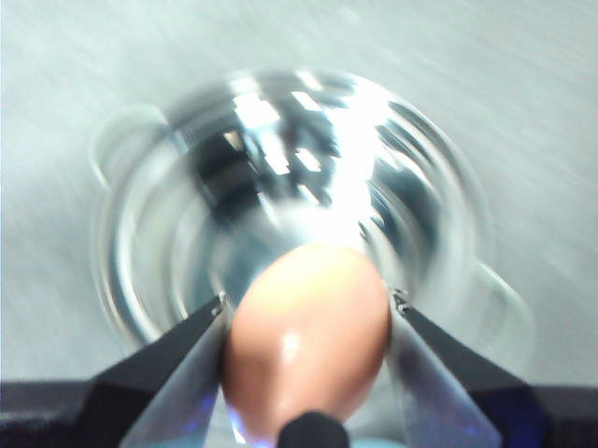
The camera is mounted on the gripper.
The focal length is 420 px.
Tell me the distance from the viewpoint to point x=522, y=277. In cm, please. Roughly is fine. Looks like 38 centimeters.
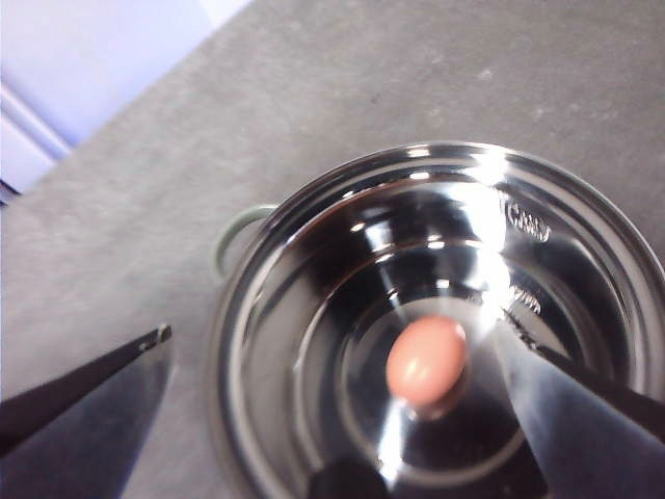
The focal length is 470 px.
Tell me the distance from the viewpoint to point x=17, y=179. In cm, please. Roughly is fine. Looks like 120 centimeters.
